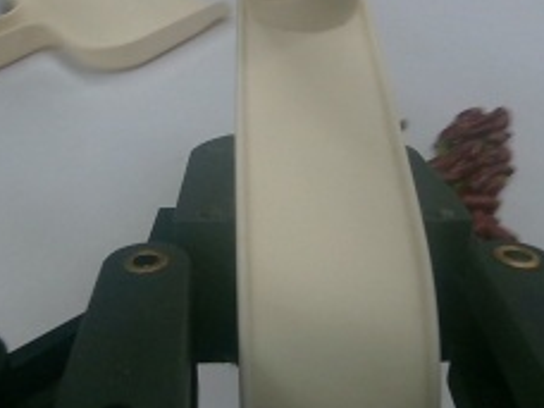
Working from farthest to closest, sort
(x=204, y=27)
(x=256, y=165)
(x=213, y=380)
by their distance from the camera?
(x=204, y=27) → (x=213, y=380) → (x=256, y=165)

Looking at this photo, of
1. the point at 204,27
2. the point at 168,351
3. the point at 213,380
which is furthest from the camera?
the point at 204,27

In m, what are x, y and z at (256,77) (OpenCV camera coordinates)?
(-0.003, -0.022, 0.089)

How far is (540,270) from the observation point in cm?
7.2

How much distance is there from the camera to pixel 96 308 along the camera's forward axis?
0.213 ft

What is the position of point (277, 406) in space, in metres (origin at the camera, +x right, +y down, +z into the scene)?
(0.001, 0.025, 0.066)

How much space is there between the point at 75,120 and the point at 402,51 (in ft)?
0.644

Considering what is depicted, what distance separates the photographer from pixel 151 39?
1.025ft

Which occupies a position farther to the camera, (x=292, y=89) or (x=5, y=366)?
(x=292, y=89)

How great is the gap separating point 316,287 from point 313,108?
3.1cm

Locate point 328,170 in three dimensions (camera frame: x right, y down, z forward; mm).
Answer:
(8, -5, 78)

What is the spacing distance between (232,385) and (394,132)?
0.427ft

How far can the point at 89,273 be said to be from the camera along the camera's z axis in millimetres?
219

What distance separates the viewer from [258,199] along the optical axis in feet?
0.248

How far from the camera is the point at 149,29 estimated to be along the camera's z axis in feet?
1.124

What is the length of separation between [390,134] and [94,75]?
0.276 m

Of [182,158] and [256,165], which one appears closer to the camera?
[256,165]

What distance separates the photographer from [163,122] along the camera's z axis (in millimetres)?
282

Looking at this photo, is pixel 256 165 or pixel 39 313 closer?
pixel 256 165

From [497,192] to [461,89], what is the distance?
0.258 feet

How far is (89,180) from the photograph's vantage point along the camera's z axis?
257mm

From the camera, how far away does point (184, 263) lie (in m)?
0.075

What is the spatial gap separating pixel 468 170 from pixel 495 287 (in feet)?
0.587
